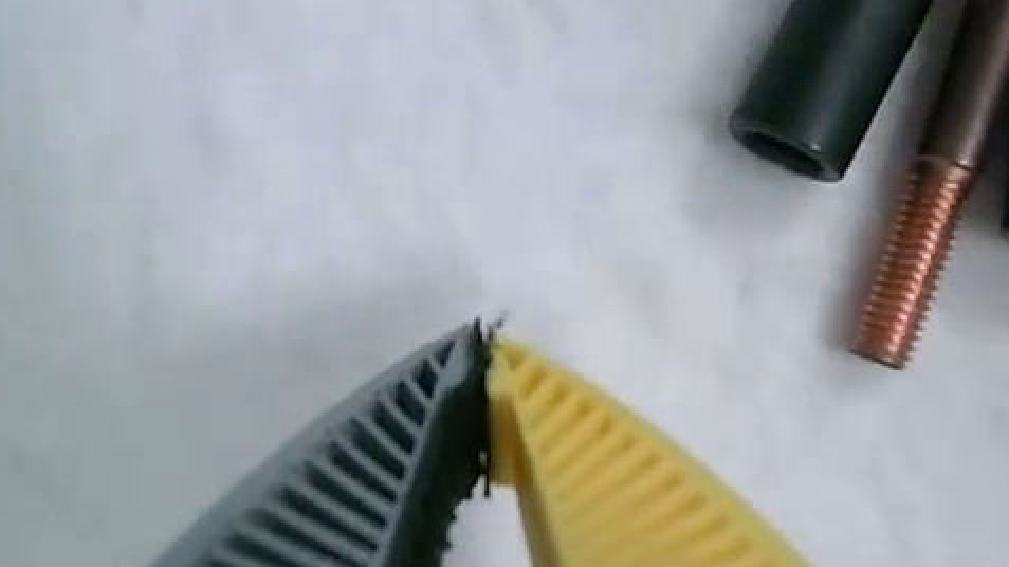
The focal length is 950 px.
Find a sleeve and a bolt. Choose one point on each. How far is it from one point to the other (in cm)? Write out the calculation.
Sleeve: at (840, 43), depth ≈ 13.3 cm
Bolt: at (974, 100), depth ≈ 13.5 cm
Offset in the image plane ≈ 2.1 cm
Depth offset = 13.5 − 13.3 = 0.2 cm
Distance = √(offset in the image plane² + depth offset²) = √(2.1² + 0.2²) = 2.1 cm
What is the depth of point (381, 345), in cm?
14.4
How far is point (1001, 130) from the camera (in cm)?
14.3
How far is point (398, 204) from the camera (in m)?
0.147
